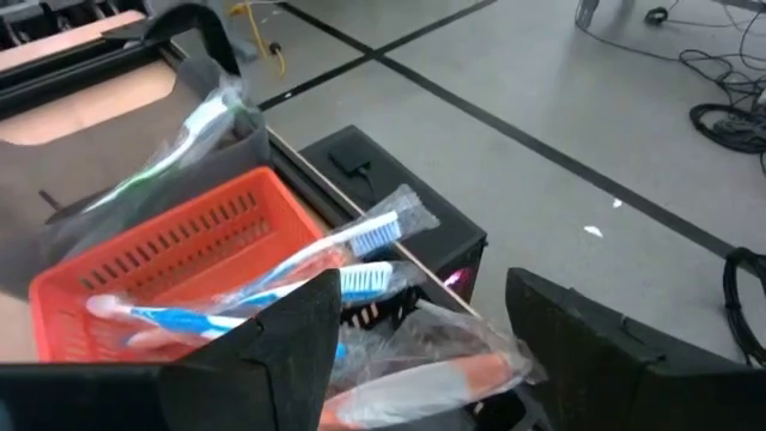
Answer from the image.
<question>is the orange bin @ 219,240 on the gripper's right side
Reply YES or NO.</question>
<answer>NO</answer>
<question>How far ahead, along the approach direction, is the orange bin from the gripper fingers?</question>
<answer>The orange bin: 15.7 centimetres.</answer>
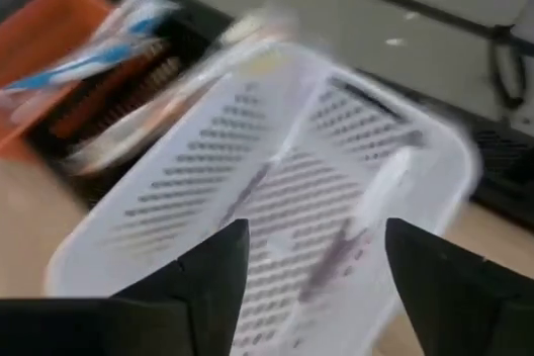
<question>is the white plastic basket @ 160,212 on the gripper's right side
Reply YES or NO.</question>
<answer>NO</answer>
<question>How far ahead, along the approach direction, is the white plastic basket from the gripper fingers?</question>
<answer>The white plastic basket: 9.4 centimetres.</answer>
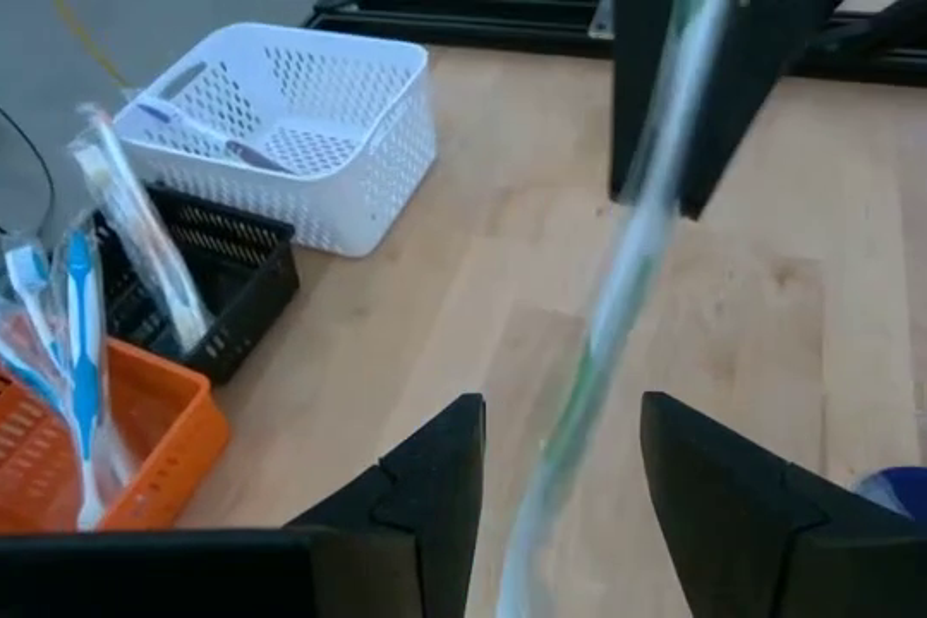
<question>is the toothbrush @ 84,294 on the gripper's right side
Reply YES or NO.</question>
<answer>NO</answer>
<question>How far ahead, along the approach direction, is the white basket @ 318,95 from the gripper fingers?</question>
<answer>The white basket: 40.7 centimetres.</answer>
